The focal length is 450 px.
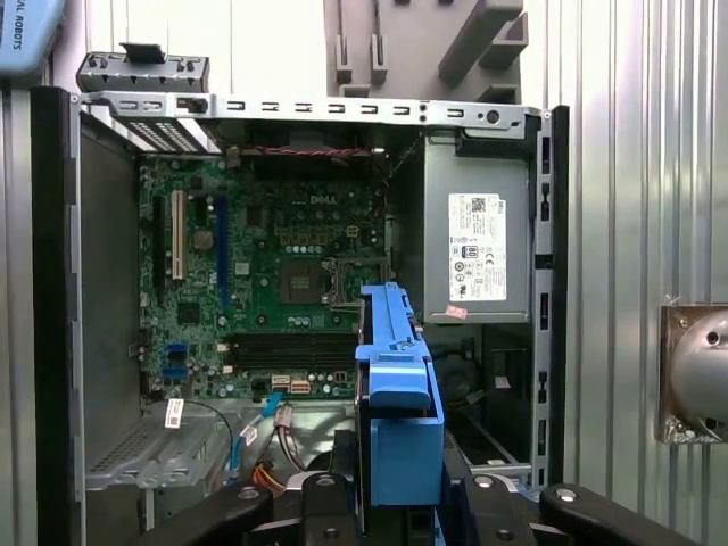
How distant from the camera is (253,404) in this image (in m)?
0.453

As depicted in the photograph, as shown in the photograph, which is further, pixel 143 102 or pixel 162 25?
pixel 162 25

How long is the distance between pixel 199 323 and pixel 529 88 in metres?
0.429

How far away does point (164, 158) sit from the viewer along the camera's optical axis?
1.436 feet

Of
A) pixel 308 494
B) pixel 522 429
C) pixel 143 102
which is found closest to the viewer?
pixel 308 494

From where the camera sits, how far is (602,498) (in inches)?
4.07

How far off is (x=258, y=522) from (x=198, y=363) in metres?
0.374

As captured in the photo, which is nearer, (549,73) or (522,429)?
(522,429)

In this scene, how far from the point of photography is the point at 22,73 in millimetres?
420

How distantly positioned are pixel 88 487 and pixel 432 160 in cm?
33.1

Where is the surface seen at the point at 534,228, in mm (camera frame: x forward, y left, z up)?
(323, -122, 37)

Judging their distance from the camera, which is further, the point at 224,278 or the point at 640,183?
the point at 640,183

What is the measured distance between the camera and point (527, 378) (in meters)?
0.329

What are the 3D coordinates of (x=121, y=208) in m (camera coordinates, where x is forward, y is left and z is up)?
(0.404, 0.220, 0.064)

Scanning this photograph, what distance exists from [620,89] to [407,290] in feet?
1.157

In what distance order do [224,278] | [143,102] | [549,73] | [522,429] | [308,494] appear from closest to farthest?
[308,494]
[143,102]
[522,429]
[224,278]
[549,73]

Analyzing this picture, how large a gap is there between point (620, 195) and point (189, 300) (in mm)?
478

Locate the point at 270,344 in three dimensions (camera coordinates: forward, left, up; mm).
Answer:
(449, 94, -65)

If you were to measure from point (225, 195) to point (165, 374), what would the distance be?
7.37 inches

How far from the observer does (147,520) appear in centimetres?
31.5

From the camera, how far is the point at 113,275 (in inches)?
15.32

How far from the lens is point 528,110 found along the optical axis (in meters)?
0.313

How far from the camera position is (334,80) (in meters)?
0.461
